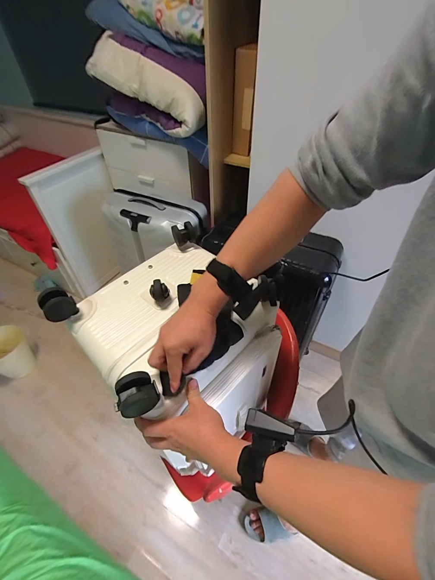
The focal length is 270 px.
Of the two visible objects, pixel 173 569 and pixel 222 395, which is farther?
pixel 173 569

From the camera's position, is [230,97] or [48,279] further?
[48,279]

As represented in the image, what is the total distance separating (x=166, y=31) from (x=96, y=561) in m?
1.740

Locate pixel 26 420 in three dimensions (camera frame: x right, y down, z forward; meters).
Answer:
(-0.959, 0.655, 1.366)

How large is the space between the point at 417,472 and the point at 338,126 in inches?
19.83

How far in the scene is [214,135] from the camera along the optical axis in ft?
3.610

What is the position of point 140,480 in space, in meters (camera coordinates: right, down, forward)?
(-0.326, 0.811, 1.158)

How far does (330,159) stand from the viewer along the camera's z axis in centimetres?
32.3

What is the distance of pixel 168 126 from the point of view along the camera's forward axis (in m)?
1.126

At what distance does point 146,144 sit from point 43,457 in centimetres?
157.9

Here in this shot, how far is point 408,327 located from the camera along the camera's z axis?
330mm

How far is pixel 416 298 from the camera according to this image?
30.7 centimetres

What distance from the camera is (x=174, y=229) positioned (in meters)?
0.693

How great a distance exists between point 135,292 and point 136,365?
183 millimetres

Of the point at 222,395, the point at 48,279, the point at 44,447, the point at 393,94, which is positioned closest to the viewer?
the point at 393,94

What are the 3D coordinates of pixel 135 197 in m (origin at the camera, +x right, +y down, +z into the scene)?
(-0.415, -0.465, 1.373)

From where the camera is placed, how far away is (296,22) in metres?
0.778

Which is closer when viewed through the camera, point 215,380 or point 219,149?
point 215,380

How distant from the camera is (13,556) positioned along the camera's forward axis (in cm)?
72.6

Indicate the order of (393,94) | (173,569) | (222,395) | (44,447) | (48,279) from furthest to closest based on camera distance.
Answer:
(48,279) → (44,447) → (173,569) → (222,395) → (393,94)

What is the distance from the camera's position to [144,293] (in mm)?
613

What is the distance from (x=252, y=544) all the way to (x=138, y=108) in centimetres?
180.8

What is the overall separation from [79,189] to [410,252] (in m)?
1.778
